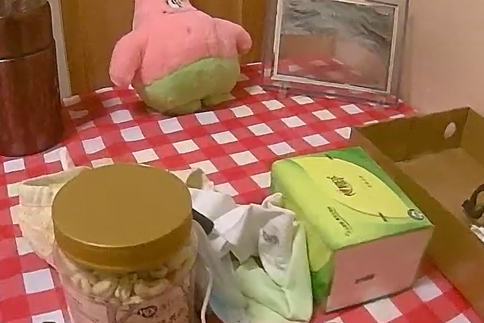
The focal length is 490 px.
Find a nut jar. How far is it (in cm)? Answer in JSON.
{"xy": [126, 245], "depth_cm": 28.6}
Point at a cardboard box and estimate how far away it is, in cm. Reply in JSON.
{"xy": [439, 157], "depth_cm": 59.4}
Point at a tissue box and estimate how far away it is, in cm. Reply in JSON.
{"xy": [367, 237], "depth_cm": 35.7}
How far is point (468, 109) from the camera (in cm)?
58.2
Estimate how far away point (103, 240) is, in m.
0.288
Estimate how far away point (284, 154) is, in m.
0.613
